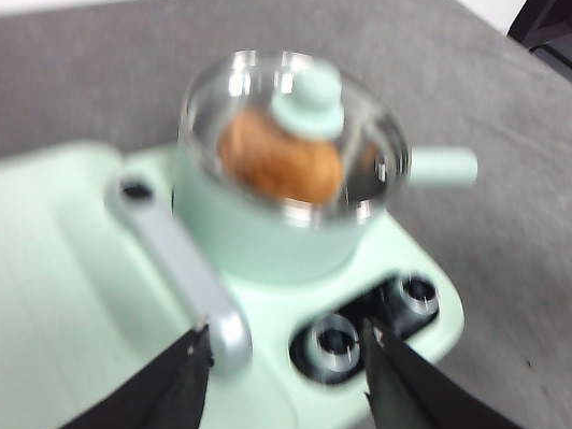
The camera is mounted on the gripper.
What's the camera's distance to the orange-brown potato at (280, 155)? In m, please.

0.32 m

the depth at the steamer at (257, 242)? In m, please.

0.31 m

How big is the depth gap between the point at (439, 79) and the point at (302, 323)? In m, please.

0.37 m

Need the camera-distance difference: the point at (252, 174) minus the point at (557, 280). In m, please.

-0.18 m

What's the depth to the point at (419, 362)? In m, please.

0.10 m

